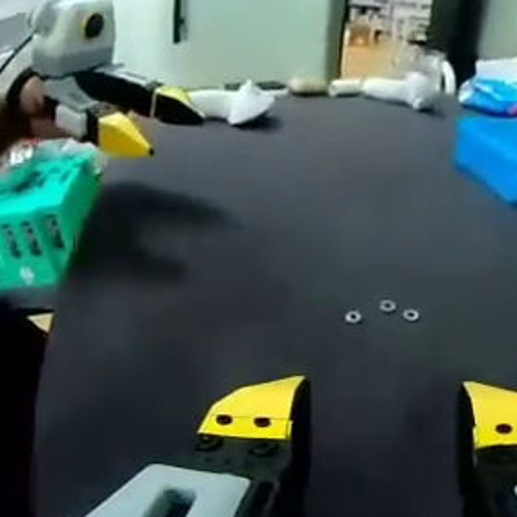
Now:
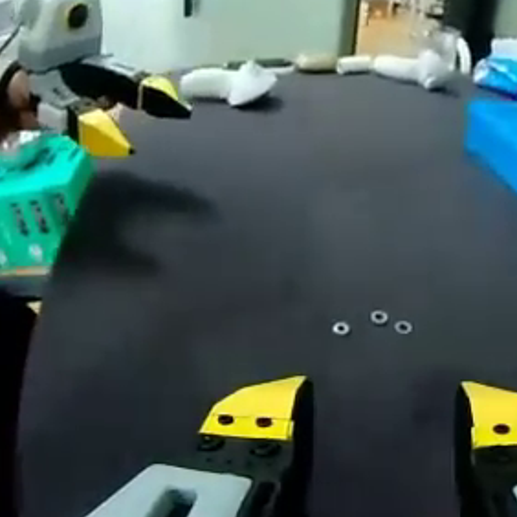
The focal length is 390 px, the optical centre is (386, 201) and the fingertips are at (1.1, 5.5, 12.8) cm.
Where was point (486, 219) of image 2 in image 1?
[478, 226]
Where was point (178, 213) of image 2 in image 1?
[188, 223]
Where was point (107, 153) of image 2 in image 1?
[127, 153]
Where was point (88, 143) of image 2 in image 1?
[108, 146]
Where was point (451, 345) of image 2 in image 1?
[450, 343]
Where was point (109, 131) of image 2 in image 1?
[129, 131]
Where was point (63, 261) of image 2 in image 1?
[74, 269]
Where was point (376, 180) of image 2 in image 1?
[375, 191]
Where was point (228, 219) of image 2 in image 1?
[236, 228]
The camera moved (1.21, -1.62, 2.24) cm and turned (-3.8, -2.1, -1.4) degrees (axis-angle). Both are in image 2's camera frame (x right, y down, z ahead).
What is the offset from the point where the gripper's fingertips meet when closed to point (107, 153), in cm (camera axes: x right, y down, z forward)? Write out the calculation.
In image 1: (127, 153)
Lens distortion: too large to triangulate
Estimated depth ≈ 21.1 cm
Right of the camera ≈ -18.8 cm
Down from the camera ≈ -3.2 cm
Offset = (right, down, depth) − fingertips = (-18.8, -3.2, 21.1) − (1.1, 5.5, 12.8) = (-19.9, -8.7, 8.3) cm
If I closed now, would that point be between the fingertips? no
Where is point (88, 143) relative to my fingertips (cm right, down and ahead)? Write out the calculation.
In image 1: (108, 146)
Lens distortion: too large to triangulate
Estimated depth ≈ 20.7 cm
Right of the camera ≈ -20.4 cm
Down from the camera ≈ -3.9 cm
Offset = (right, down, depth) − fingertips = (-20.4, -3.9, 20.7) − (1.1, 5.5, 12.8) = (-21.5, -9.4, 7.9) cm
If I closed now, would that point be between the fingertips? no
